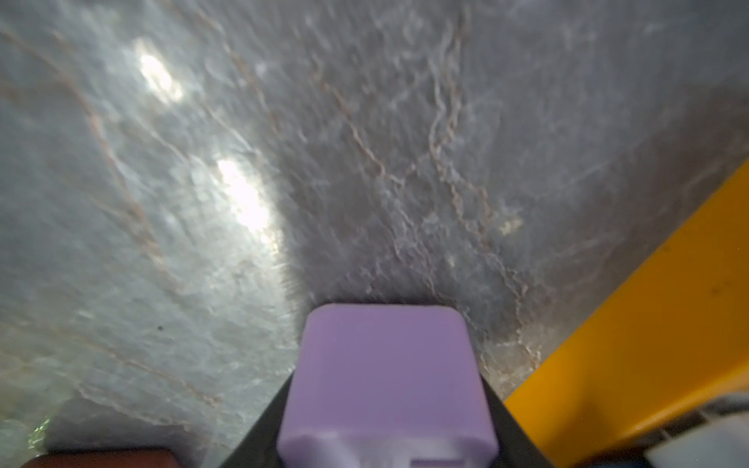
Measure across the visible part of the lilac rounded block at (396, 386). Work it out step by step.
Physical size ≈ 4.9 cm
Opposite edges: (290, 386), (481, 386)
Size in the image = 481 - 290 = 191 px
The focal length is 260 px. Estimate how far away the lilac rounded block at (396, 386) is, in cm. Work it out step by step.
Distance = focal length · physical size / size in the image = 260 · 4.9 / 191 = 6.7 cm
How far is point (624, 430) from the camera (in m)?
0.081
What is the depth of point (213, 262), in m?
0.068
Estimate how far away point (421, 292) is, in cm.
8.2
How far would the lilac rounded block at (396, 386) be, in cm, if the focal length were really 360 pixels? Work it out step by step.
Distance = focal length · physical size / size in the image = 360 · 4.9 / 191 = 9.2 cm
